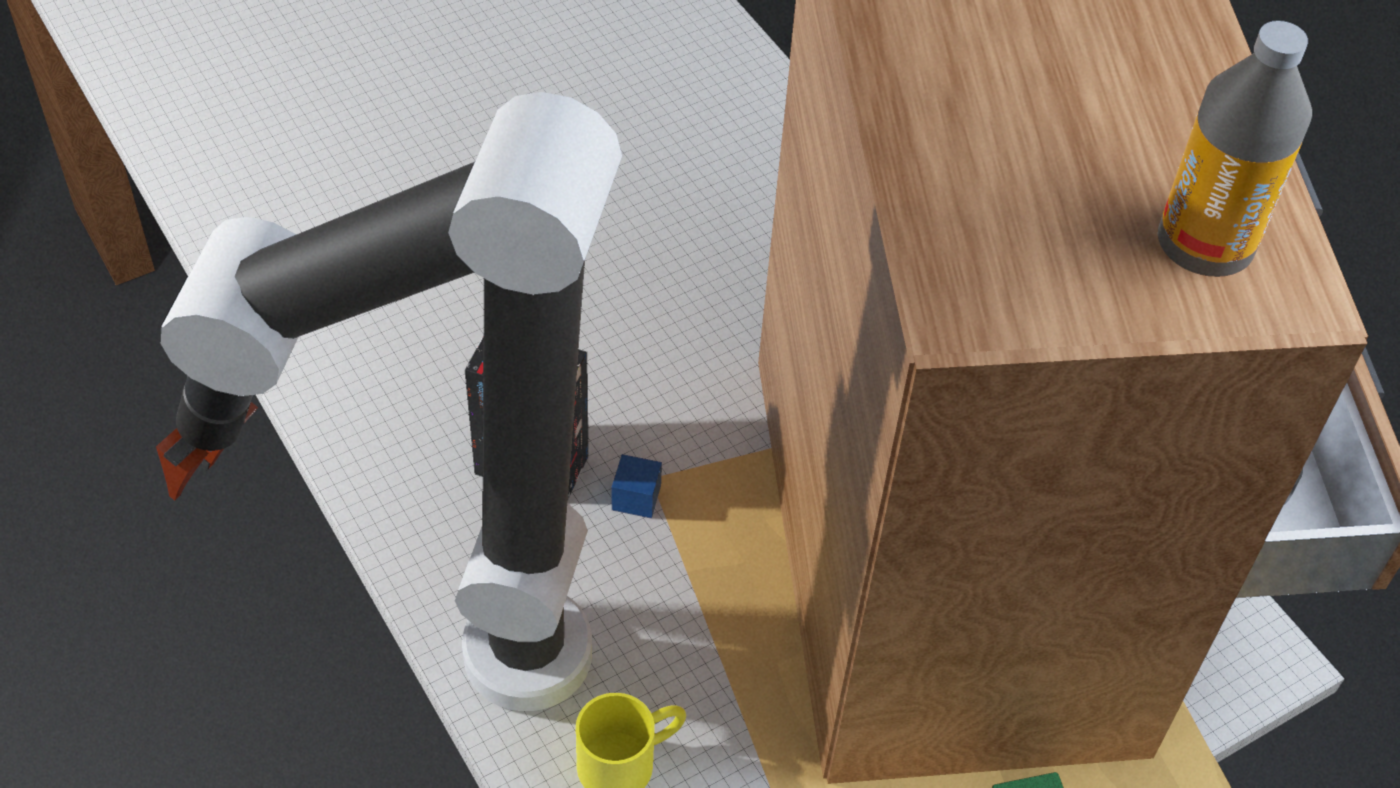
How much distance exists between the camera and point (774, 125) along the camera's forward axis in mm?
2250

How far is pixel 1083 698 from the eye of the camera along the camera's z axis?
64.60 inches

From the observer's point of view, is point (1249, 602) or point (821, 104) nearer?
point (821, 104)

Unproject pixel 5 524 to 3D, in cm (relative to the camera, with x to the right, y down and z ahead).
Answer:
(-109.0, 20.5, 292.8)

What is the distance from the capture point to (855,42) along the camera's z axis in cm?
142.8

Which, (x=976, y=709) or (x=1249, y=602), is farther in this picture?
(x=1249, y=602)

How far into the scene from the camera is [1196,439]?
1.335m

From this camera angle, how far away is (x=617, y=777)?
65.66 inches

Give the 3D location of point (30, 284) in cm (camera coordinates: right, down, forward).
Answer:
(-115.8, -18.9, 322.7)

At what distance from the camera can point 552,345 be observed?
1361 millimetres

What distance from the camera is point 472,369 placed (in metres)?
1.782

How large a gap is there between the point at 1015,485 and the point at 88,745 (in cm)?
180.4

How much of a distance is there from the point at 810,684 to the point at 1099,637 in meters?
0.324

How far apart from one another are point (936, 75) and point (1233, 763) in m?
1.680

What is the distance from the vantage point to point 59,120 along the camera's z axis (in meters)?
2.974

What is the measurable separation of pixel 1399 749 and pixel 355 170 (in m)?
1.758

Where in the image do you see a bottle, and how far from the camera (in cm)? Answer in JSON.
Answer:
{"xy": [1238, 157], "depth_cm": 120.7}

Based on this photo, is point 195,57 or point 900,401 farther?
point 195,57
